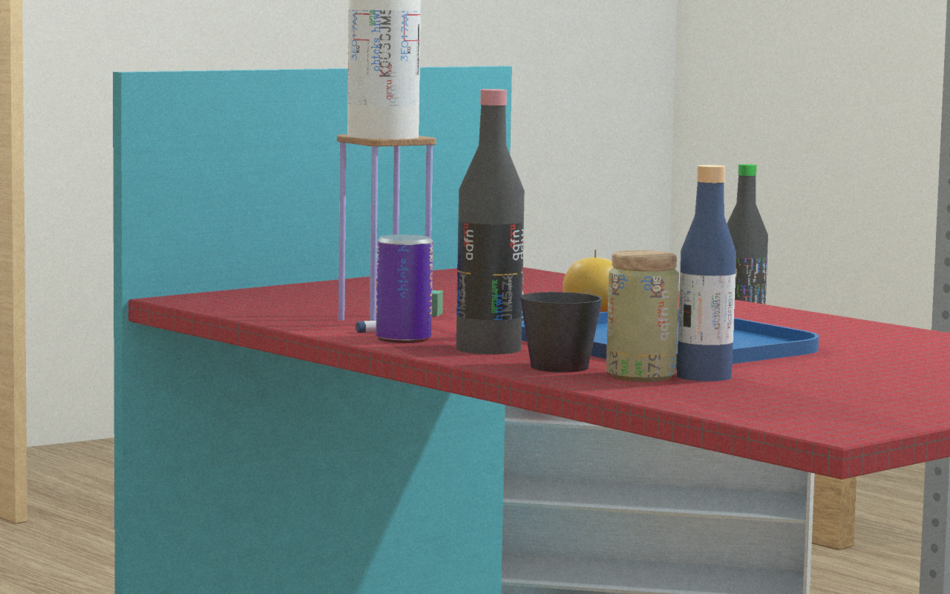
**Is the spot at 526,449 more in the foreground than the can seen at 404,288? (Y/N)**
N.

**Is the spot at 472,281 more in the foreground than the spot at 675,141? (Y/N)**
Y.

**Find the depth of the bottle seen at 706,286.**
7.9 feet.

